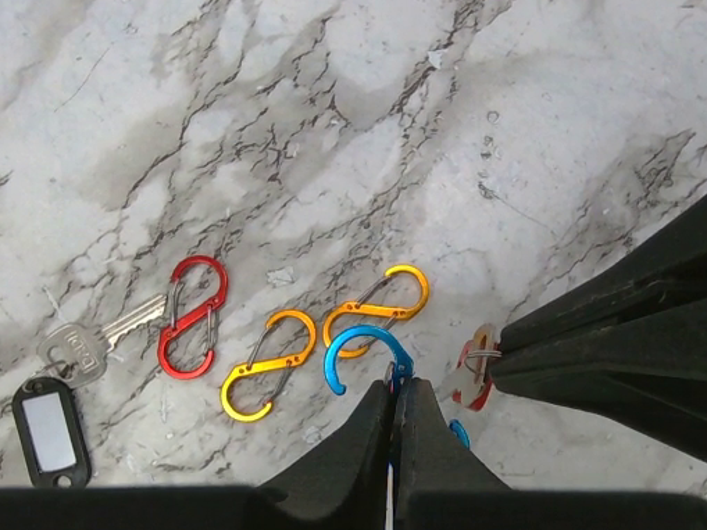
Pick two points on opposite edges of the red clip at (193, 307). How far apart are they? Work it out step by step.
Physical size ≈ 5.1 cm
Endpoints: (180, 379), (204, 255)
Size in pixels = √((204 - 180)² + (379 - 255)²) = 126 px
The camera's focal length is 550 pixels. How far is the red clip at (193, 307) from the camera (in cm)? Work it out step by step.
Depth = focal length · physical size / size in pixels = 550 · 5.1 / 126 = 22.3 cm
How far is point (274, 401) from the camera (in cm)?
22.8
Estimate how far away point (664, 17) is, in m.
0.267
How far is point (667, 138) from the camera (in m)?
0.263
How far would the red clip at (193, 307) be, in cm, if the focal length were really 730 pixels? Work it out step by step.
Depth = focal length · physical size / size in pixels = 730 · 5.1 / 126 = 29.5 cm
